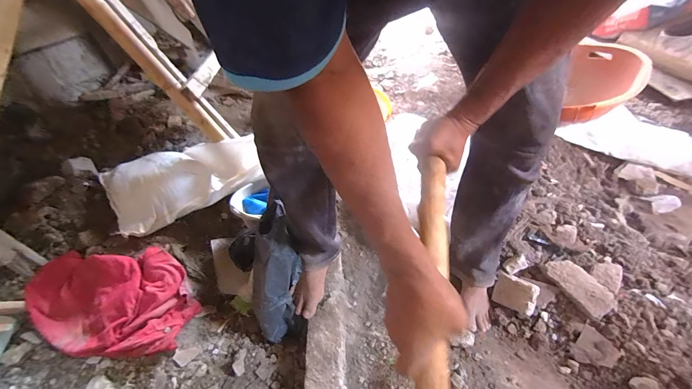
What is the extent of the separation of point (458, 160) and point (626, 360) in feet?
2.185

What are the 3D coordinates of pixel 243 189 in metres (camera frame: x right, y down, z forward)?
(-0.355, -0.018, 1.039)

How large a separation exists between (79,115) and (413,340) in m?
1.666

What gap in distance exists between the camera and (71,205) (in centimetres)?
104.4

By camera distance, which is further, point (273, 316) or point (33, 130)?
point (33, 130)

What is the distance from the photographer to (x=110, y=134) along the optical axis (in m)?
1.279

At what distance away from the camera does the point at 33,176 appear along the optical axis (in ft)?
3.695

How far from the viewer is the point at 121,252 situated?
0.916 meters

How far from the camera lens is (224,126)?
1.089 meters

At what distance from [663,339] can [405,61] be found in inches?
64.22

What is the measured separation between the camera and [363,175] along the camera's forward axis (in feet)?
0.982

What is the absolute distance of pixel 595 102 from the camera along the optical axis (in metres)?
0.922

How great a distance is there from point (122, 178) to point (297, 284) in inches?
28.65

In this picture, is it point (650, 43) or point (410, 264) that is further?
point (650, 43)

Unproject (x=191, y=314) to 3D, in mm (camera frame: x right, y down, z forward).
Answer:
(-430, 334, 831)

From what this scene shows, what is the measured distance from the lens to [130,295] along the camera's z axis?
79.4cm

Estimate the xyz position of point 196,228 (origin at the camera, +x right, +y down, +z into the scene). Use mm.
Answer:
(-522, 120, 1045)

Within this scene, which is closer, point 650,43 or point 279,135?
point 279,135

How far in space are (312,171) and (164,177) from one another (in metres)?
0.710

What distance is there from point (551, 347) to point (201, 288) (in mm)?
973

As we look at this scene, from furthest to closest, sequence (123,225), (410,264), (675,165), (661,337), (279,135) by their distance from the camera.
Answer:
(675,165), (123,225), (661,337), (279,135), (410,264)

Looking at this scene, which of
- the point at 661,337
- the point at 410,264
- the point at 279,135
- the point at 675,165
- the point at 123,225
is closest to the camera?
the point at 410,264

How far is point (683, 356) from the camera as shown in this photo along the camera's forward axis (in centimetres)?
66.0
